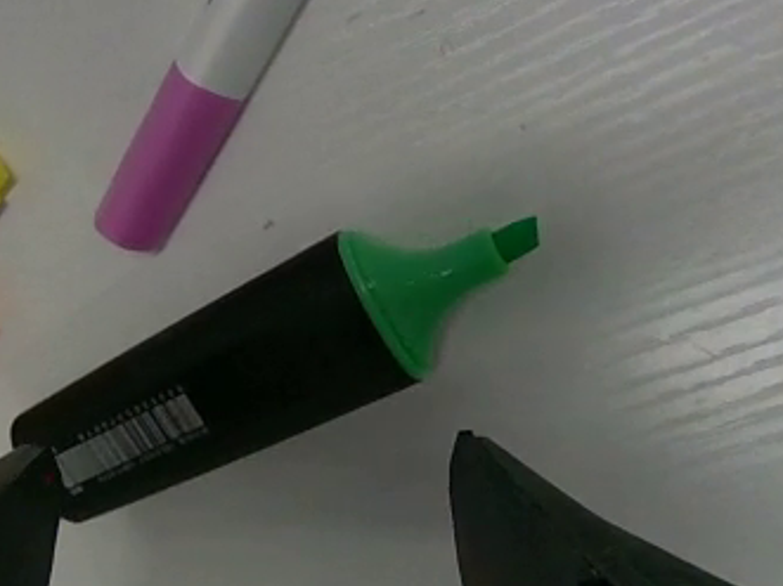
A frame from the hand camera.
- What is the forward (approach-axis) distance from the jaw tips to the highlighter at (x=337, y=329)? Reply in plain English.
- I'd say 13 mm.
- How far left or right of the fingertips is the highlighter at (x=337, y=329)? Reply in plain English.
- Maybe 13 mm right.
